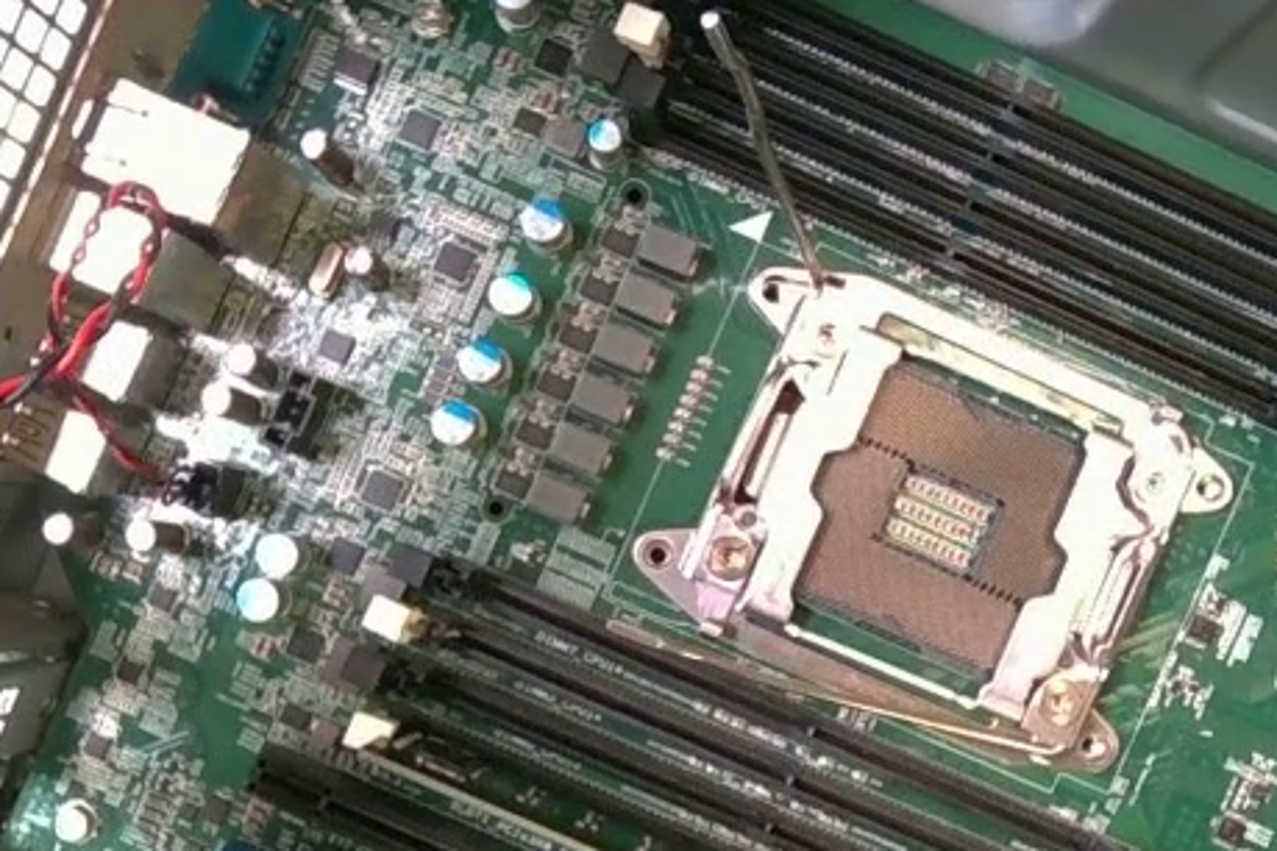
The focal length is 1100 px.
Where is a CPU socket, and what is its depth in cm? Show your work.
Pixel: (938, 521)
Edge pixels: (738, 436), (1137, 615)
Apparent span = √((1137 − 738)² + (615 − 436)²) = 437 px
True span ≈ 8.5 cm
Depth = focal length × true span / apparent span = 1100 × 8.5 / 437 = 21.4 cm
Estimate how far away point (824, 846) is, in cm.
21.1
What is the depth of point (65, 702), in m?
0.213
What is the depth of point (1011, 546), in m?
0.214
